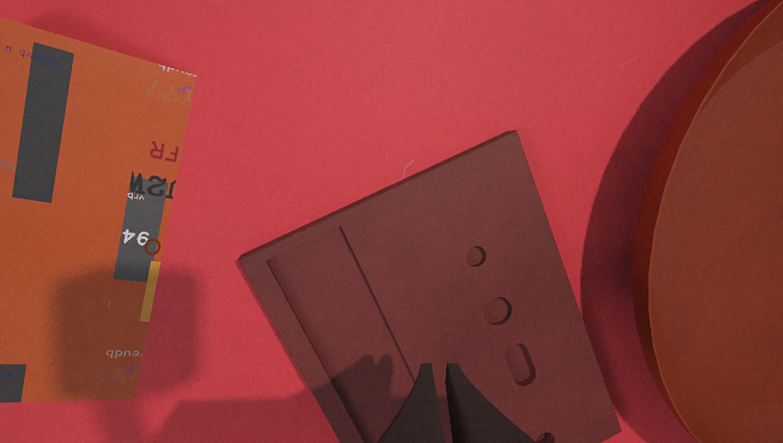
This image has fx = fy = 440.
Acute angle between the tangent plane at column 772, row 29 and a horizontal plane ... 31 degrees
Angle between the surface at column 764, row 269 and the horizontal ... 0 degrees
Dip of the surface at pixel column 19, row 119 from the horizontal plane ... 16 degrees
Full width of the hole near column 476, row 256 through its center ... 1 centimetre
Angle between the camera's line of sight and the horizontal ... 75 degrees
